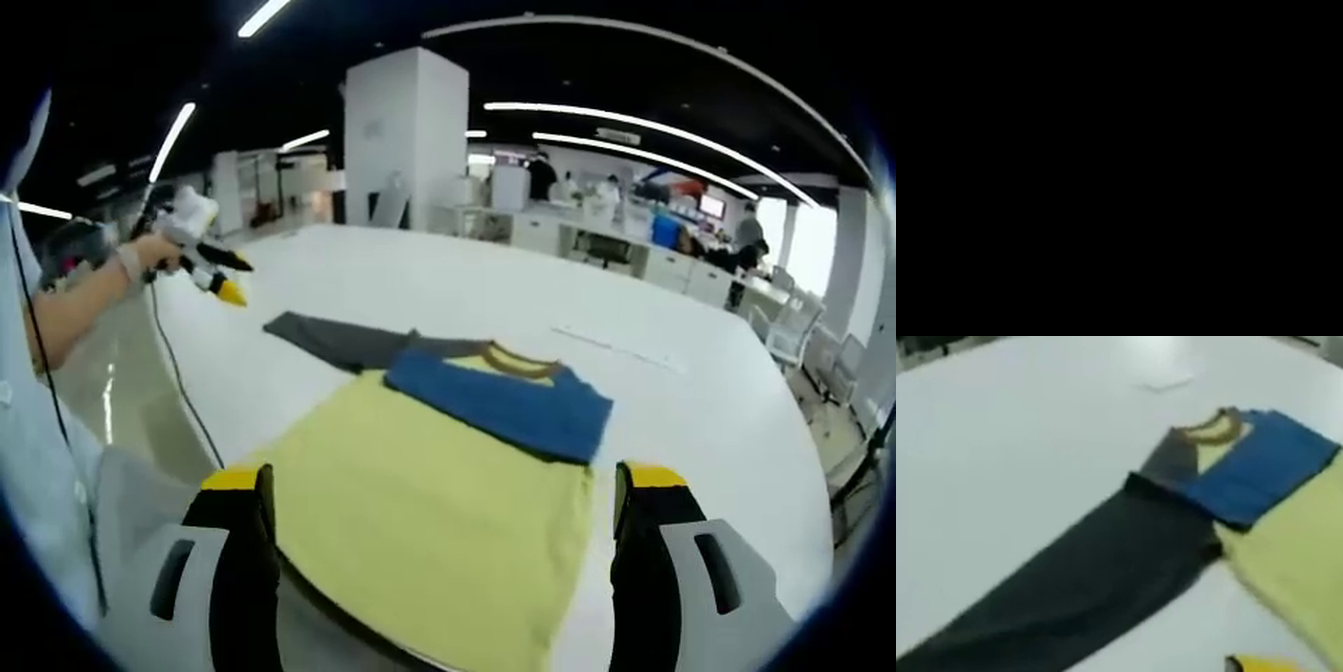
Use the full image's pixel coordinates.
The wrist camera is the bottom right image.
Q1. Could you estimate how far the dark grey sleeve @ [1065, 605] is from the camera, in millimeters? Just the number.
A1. 272

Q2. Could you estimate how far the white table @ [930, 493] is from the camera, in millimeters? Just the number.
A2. 379

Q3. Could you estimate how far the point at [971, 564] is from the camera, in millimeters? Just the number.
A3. 302

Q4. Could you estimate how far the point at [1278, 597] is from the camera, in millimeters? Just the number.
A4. 280

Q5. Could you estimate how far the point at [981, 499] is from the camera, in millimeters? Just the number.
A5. 372

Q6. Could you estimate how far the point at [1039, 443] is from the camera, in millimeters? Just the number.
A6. 461

